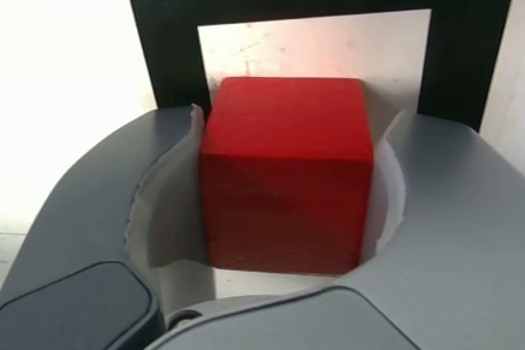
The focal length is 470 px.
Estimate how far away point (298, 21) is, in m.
0.12
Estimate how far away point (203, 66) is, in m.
0.14
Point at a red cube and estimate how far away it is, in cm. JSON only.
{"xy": [285, 156], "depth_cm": 10.5}
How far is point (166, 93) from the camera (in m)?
0.15
